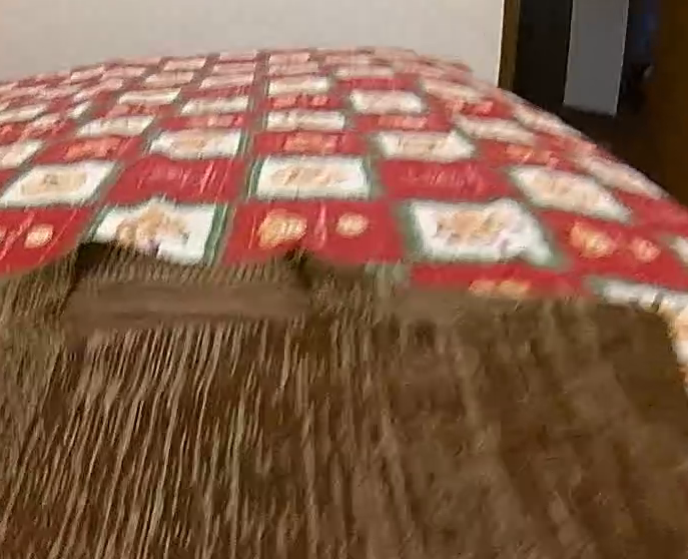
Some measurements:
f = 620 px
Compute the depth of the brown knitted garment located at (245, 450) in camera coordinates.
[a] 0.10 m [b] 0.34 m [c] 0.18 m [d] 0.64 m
[c]
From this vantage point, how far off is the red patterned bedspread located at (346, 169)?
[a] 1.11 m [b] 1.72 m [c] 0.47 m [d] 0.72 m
[c]
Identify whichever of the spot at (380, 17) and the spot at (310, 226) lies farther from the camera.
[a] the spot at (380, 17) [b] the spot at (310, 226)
[a]
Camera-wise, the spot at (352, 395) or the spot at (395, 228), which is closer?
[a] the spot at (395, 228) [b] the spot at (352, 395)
[b]
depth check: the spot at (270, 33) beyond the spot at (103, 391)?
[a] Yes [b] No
[a]
